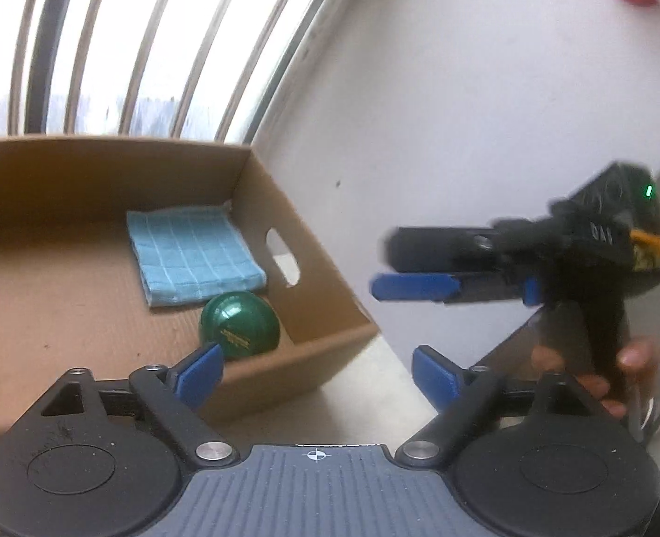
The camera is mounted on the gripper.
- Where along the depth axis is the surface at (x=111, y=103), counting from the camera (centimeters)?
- 59 centimeters
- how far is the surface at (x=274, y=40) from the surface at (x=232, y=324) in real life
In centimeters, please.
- 67 centimeters
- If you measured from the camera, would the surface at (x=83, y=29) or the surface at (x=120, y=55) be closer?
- the surface at (x=83, y=29)
